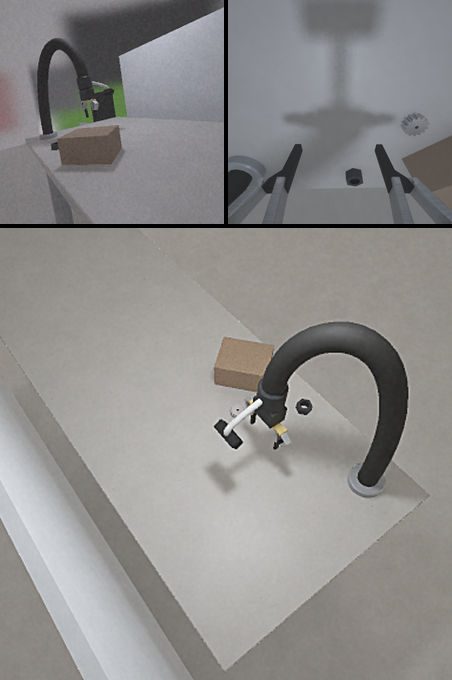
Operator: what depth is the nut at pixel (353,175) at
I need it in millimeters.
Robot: about 262mm
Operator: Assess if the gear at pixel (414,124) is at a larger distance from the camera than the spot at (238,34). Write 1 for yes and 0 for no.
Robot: 1
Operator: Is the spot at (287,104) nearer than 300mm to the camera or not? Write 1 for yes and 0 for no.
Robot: 1
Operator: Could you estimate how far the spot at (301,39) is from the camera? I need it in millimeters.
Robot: about 146mm
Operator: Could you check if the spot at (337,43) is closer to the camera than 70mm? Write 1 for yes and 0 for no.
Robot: 0
